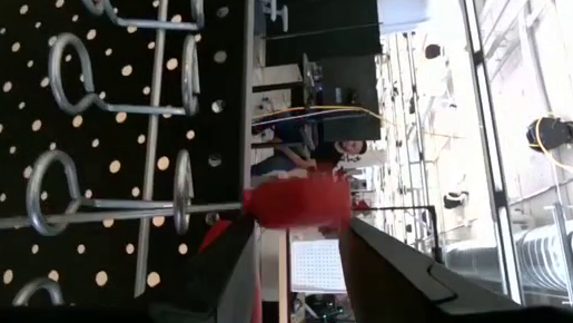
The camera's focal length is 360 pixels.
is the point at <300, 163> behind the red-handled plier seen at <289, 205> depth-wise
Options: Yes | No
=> Yes
